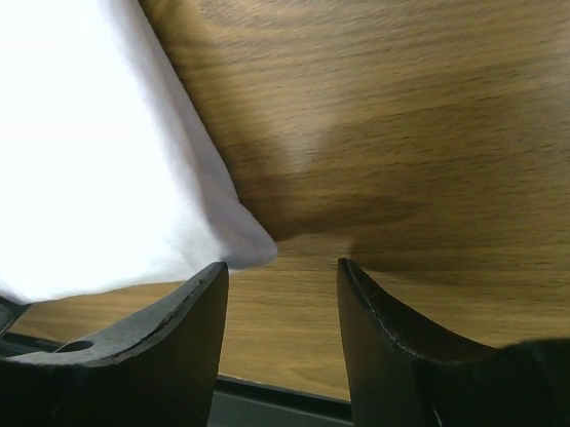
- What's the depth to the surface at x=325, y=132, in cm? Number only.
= 12.8
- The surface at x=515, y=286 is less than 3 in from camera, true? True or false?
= False
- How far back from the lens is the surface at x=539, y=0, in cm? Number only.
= 8.6
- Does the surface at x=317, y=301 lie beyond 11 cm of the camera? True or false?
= True
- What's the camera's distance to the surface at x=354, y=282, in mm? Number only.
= 115
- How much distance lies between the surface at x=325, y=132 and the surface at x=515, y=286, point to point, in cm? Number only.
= 7.8
